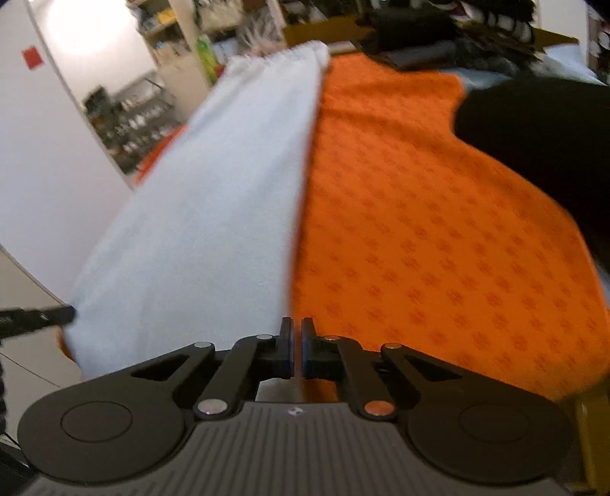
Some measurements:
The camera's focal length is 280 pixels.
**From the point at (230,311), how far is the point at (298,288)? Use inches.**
~2.2 inches.

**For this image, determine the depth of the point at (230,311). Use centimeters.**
~19.4 centimeters.

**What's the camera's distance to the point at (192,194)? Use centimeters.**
~30.0 centimeters.

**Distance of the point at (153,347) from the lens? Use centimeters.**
~18.8 centimeters.

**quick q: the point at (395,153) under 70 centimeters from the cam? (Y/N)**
Y.

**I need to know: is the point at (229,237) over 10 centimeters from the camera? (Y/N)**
Y.

